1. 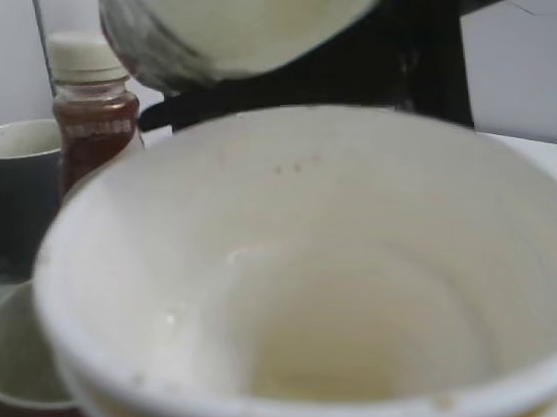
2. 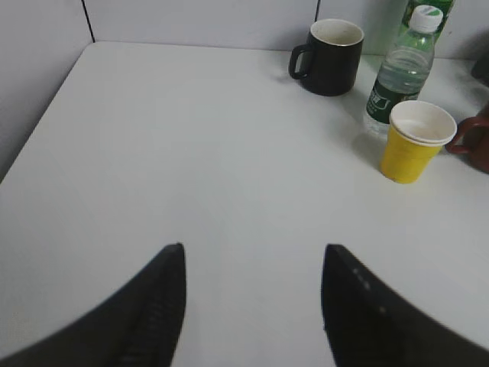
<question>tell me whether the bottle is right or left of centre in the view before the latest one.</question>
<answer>left</answer>
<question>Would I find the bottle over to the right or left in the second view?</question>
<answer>right</answer>
